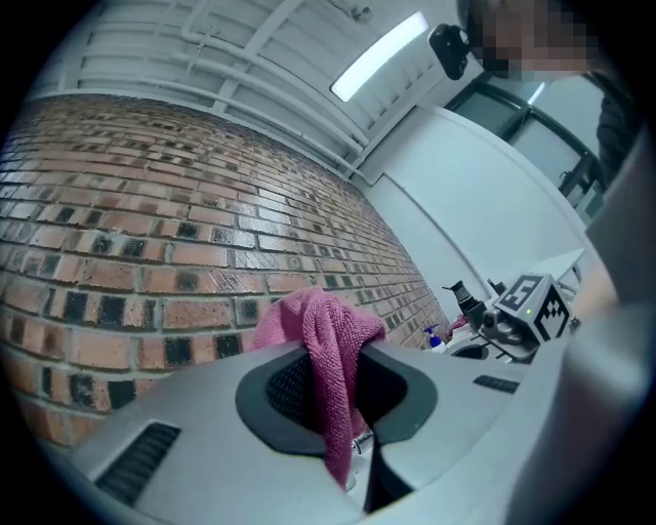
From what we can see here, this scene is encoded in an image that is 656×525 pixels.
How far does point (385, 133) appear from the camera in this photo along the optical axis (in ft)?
4.890

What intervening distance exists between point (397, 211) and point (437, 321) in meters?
1.104

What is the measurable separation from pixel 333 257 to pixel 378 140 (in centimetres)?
185.0

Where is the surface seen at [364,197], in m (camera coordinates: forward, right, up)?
(1.692, 0.402, 0.733)

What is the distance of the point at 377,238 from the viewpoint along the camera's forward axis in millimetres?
1035

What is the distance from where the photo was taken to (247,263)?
32.3 cm

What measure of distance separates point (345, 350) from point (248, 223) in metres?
0.417

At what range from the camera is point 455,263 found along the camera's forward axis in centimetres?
106.8

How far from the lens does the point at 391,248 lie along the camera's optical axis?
1.110m

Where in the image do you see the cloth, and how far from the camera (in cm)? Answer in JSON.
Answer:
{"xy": [326, 350], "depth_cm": 8.1}

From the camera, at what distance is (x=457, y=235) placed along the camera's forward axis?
1.067 meters

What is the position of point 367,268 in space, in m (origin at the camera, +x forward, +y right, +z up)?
(0.674, 0.168, -0.034)

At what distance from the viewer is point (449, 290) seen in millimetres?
1087

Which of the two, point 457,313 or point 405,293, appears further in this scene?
point 457,313

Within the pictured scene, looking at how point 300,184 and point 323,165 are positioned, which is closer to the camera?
point 300,184

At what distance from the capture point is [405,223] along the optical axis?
142.0cm

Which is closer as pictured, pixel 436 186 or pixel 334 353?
pixel 334 353

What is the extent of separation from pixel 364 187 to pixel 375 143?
571 millimetres
